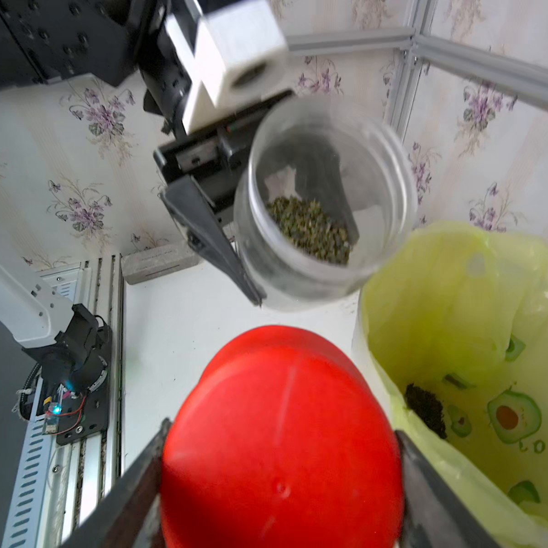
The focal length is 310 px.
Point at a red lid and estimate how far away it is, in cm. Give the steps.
Position in the image: (284, 459)
Edges: (168, 437), (394, 437)
Apparent size = 394 - 168 = 226 px
Physical size: about 6.0 cm
Distance = focal length * physical size / apparent size = 310 * 6.0 / 226 = 8.2 cm
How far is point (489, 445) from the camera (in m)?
0.387
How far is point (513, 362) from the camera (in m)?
0.365
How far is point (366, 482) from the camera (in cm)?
7.6
